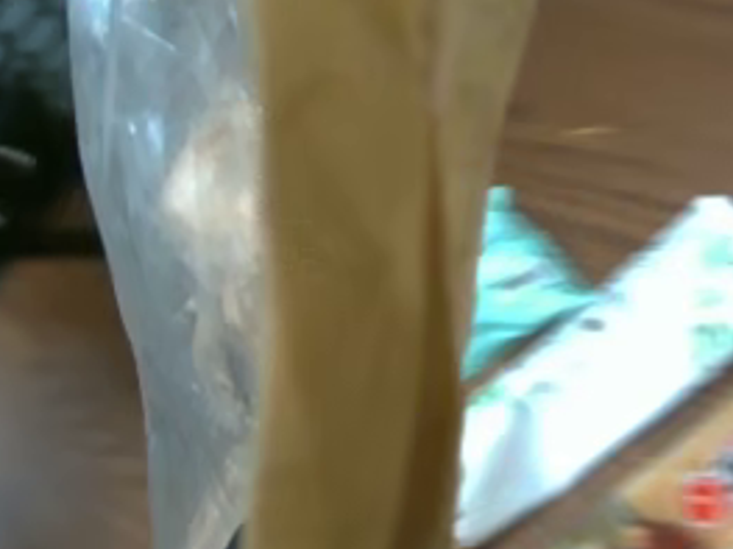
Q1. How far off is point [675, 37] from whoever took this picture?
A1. It's about 462 mm away.

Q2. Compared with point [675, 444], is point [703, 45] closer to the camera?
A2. no

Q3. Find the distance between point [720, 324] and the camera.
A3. Maybe 367 mm.

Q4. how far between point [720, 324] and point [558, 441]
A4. Best guess: 79 mm.

